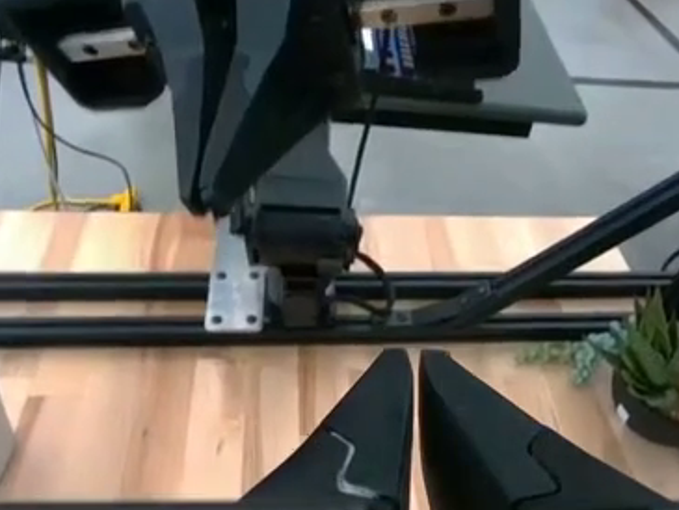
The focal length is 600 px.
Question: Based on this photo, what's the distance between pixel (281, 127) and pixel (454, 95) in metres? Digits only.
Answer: 0.592

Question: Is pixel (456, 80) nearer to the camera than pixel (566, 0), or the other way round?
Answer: pixel (456, 80)

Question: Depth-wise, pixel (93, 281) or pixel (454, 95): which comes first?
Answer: pixel (93, 281)

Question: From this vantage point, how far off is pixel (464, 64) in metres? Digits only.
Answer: 0.222

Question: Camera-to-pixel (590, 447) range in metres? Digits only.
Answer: 0.482

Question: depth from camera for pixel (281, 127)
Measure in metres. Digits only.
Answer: 0.202

